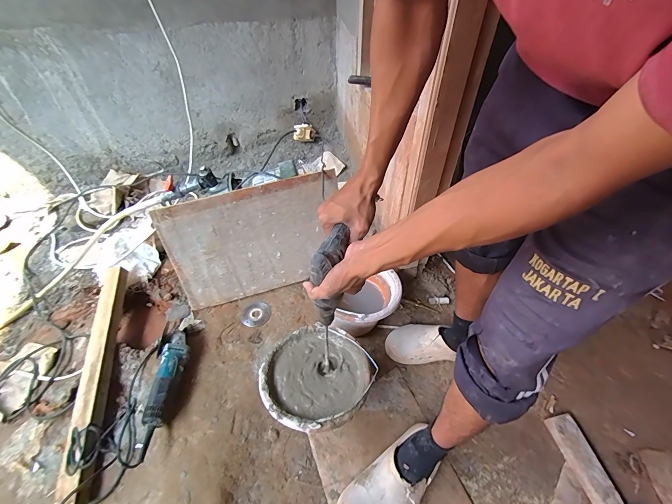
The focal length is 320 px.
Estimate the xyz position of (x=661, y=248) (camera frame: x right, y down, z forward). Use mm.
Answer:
(341, -4, 333)

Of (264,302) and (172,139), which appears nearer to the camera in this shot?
(264,302)

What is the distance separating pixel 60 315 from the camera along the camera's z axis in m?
1.038

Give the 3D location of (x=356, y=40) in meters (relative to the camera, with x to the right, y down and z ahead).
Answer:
(0.067, -0.708, 1.063)

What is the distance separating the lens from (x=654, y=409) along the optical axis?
2.773 ft

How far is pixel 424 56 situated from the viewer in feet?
1.310

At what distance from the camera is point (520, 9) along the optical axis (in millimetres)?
251

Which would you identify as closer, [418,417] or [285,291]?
[418,417]

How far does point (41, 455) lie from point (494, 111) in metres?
1.211

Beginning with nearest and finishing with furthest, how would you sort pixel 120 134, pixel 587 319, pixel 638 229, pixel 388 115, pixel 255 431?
pixel 638 229 < pixel 587 319 < pixel 388 115 < pixel 255 431 < pixel 120 134

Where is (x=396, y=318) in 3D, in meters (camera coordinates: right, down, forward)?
(0.195, 0.216, 1.025)

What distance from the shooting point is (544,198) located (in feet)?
0.886

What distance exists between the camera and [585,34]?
21.7 cm

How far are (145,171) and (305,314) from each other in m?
1.031

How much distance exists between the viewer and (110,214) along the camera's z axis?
131.2cm

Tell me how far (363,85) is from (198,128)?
29.82 inches

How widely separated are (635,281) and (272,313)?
2.853 feet

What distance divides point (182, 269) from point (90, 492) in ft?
1.787

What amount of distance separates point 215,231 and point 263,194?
180mm

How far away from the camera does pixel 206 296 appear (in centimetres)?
101.8

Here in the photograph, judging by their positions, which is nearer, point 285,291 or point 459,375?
point 459,375

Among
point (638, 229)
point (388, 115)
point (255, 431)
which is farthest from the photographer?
point (255, 431)

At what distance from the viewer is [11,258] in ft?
3.936
